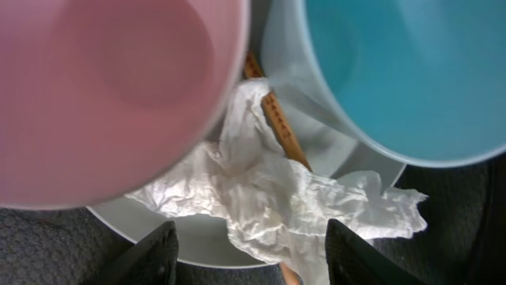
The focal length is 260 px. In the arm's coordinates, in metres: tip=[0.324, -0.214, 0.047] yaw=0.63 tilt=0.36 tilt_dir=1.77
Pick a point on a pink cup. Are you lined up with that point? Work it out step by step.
Pink cup: pixel (120, 67)
Going straight down, the gripper lands at: (247, 221)
Error right in the picture ≈ -0.057 m
Error up in the picture ≈ 0.065 m
Picture right, in the arm's axes = (cos(yaw), sin(yaw)) = (cos(0.63), sin(0.63)) = (0.808, 0.589)
Picture up, in the arm's axes = (-sin(yaw), cos(yaw)) = (-0.589, 0.808)
Move = error right * picture right + error up * picture up = -0.057 * (0.808, 0.589) + 0.065 * (-0.589, 0.808) = (-0.084, 0.019) m
Goal = tip + move = (0.324, -0.214) + (-0.084, 0.019) = (0.240, -0.195) m
Distance to move = sqrt((-0.084)^2 + 0.019^2) = 0.086 m
Lined up (within 0.02 m)? 0.086 >= 0.02, so no
